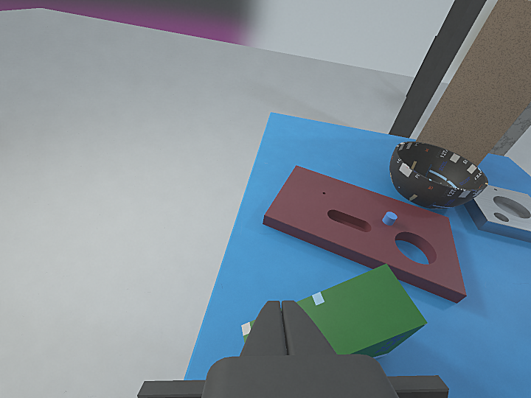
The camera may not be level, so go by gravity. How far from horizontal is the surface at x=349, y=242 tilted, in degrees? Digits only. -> 0
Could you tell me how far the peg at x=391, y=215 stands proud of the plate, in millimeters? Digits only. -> 11
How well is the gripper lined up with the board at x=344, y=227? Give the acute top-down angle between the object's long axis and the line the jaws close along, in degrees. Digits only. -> 24
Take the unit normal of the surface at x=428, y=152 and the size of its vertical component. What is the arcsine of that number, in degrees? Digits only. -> 7
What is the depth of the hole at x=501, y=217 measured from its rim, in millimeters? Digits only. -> 5
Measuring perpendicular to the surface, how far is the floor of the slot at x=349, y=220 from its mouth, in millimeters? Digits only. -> 12
